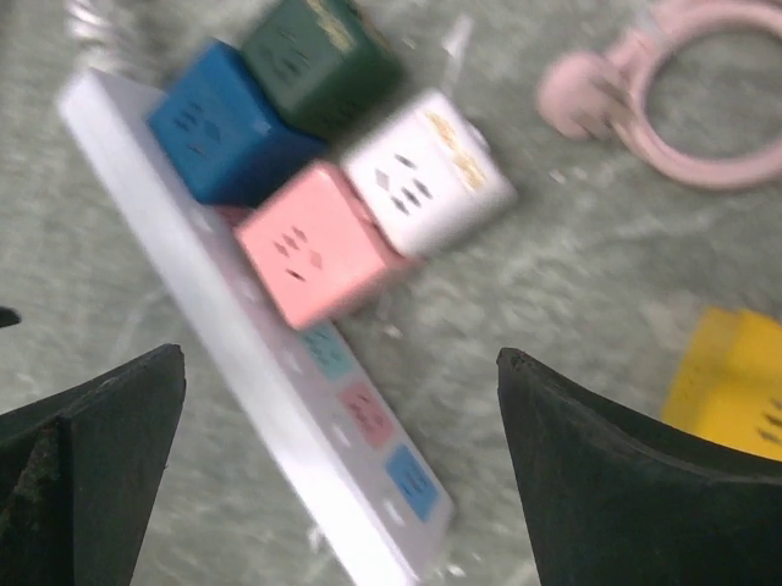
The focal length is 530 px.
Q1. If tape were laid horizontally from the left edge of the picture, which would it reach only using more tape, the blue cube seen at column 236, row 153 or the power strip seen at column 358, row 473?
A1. The power strip

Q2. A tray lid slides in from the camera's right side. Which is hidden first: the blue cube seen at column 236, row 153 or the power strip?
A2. The power strip

